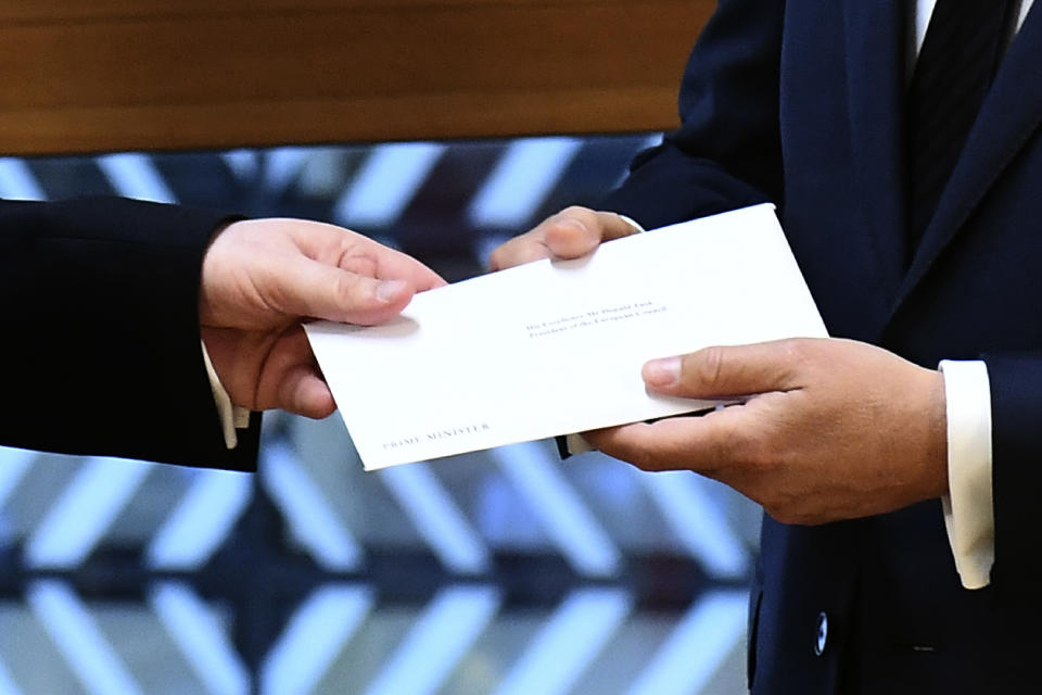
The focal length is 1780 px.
Q1. Tell me how far it is between the white shirt cuff seen at (969, 470) and the point at (405, 441). Answer in inches. Answer in a sentence.
A1. They're about 10.0 inches apart.

Q2. Can you measure the point at (213, 300) to the point at (724, 316)? Answer in inches. Tell me briefly.
A2. 10.0 inches

Q3. what is distance of the white shirt cuff seen at (969, 470) to the camera
Answer in inches. Tell me briefly.
A3. Roughly 30.9 inches.

